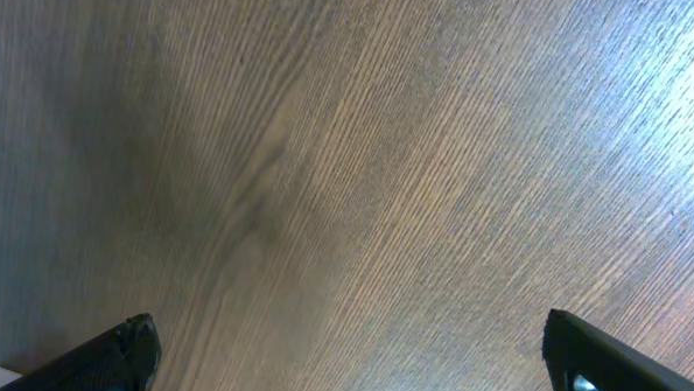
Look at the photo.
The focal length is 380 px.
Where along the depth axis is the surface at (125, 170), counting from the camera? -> 23.8cm.
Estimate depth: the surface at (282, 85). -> 20.2cm.
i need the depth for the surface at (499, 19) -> 17.2cm.
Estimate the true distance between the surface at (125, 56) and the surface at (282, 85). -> 9.8cm.
